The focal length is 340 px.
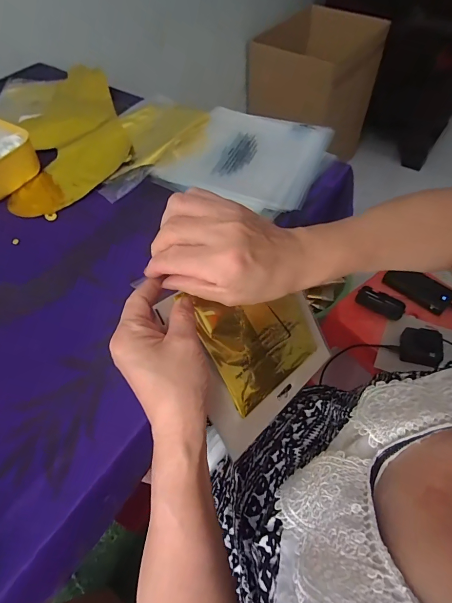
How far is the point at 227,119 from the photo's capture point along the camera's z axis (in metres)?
0.642

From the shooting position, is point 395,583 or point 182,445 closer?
point 395,583

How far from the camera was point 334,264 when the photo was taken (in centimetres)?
29.6

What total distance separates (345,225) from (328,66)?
63.26 inches

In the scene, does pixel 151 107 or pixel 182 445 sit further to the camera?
pixel 151 107

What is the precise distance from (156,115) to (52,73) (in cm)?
40.6

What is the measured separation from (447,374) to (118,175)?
53.8 cm

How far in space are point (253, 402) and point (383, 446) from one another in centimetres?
12.4

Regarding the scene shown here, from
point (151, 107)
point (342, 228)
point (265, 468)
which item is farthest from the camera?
point (151, 107)

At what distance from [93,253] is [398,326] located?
2.278 ft

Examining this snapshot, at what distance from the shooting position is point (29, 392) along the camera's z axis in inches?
18.25

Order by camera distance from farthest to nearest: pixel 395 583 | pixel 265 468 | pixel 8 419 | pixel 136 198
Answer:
1. pixel 136 198
2. pixel 8 419
3. pixel 265 468
4. pixel 395 583

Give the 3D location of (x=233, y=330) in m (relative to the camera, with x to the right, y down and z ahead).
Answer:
(0.008, 0.031, 0.330)

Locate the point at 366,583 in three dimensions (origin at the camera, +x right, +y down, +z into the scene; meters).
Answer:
(0.077, 0.154, 0.166)

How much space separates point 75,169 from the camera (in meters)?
0.598

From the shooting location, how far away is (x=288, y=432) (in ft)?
1.329

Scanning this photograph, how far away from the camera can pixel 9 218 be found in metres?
0.543

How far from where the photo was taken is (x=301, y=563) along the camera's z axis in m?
0.201

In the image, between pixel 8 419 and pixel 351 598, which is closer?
pixel 351 598

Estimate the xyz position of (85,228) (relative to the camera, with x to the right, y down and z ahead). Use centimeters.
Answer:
(-21.5, -10.8, 53.4)

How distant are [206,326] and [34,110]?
2.255ft

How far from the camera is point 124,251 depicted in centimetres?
55.3

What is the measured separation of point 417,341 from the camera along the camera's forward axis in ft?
2.425
